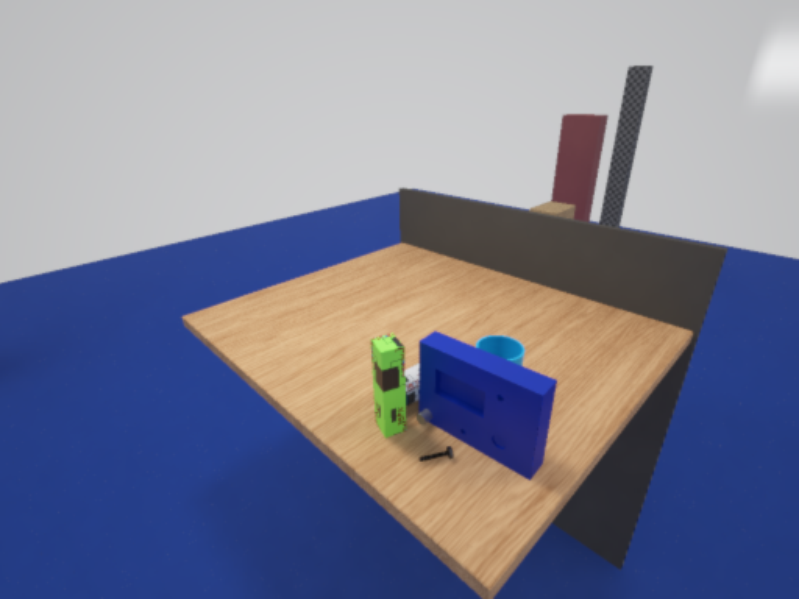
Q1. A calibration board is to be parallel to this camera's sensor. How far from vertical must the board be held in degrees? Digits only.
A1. 26

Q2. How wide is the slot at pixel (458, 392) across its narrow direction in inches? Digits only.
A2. 1.9

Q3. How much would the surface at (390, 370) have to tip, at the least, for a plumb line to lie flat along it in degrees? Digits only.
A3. 1

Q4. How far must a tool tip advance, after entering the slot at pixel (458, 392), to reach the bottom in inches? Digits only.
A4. 0.6

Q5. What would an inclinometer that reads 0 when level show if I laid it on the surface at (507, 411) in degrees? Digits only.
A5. 90

